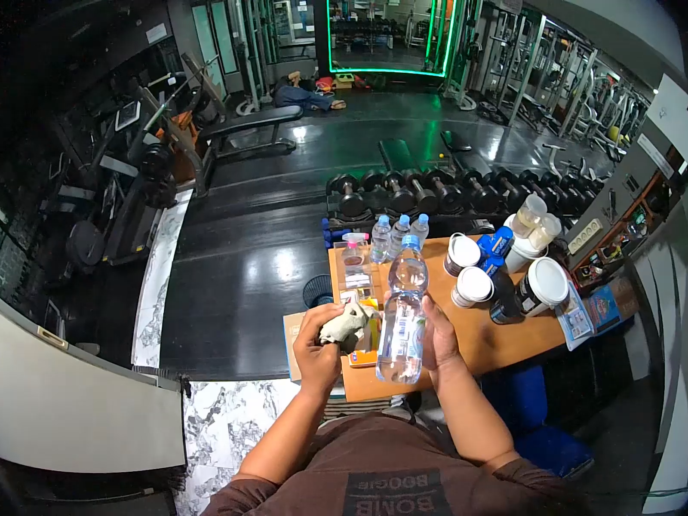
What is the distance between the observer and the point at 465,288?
84.9 cm

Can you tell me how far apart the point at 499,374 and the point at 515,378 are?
0.315 feet

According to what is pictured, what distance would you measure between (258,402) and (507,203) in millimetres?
1806

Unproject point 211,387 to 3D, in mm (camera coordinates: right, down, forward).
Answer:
(-881, 841, 1429)

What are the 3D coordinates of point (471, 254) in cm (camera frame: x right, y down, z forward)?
(48.0, -1.9, 91.9)

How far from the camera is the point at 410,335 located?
1.164 feet

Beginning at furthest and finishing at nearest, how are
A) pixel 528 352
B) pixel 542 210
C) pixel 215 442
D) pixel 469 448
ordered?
pixel 215 442
pixel 528 352
pixel 542 210
pixel 469 448

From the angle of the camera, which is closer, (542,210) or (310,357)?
(310,357)

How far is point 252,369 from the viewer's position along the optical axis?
4.944 feet

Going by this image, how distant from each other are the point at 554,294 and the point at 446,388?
2.373 ft

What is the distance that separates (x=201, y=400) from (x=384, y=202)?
65.15 inches

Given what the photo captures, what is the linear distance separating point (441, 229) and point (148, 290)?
251.9 centimetres

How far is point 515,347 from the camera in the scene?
2.786 ft

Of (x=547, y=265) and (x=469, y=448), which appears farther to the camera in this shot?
(x=547, y=265)

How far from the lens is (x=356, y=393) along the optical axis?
0.79 metres

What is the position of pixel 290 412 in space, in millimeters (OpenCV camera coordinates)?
(-89, 250, 372)

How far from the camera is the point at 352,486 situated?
223 millimetres

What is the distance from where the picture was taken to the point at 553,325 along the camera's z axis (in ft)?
2.80

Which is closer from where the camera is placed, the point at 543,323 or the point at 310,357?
the point at 310,357

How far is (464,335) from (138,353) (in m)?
2.23

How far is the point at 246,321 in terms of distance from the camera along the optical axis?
1.75m

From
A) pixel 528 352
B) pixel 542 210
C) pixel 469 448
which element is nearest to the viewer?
pixel 469 448

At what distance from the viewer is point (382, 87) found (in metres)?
3.37
